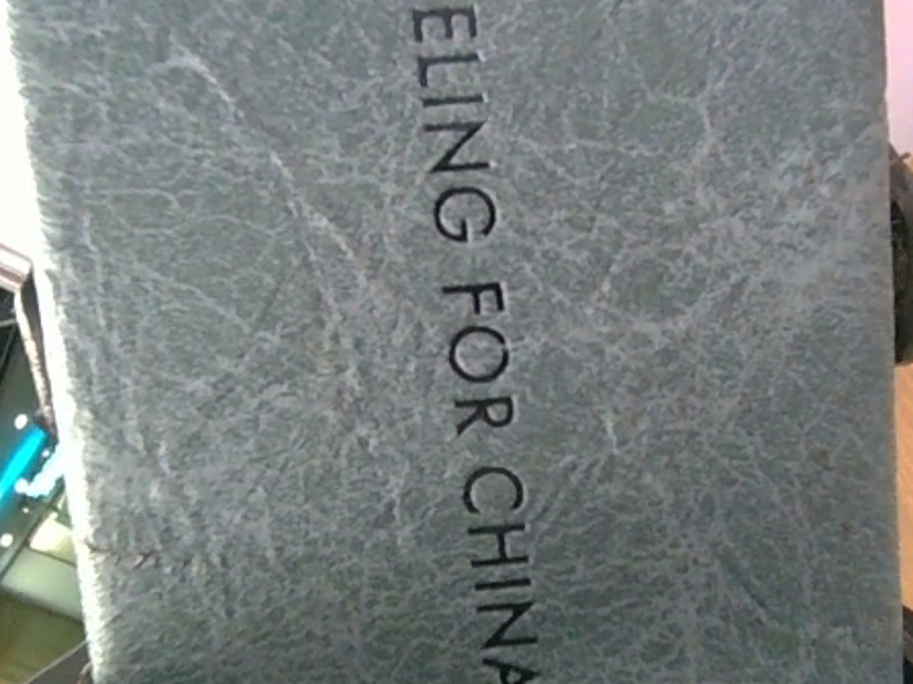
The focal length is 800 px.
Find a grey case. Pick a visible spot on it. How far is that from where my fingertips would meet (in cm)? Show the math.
Where the fingertips would meet: at (517, 617), depth ≈ 9.6 cm
Grey case: at (462, 170), depth ≈ 6.4 cm
Ahead = object depth - fingertip depth = 6.4 - 9.6 = -3.2 cm
Right of the fingertips ≈ -0.5 cm
Down from the fingertips ≈ -4.7 cm
Straight-line distance = sqrt(ahead^2 + right^2 + down^2) = sqrt((-3.2)^2 + (-0.5)^2 + (-4.7)^2) = 5.7 cm
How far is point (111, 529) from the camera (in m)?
0.065
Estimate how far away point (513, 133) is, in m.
0.064
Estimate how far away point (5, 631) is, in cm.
288.4
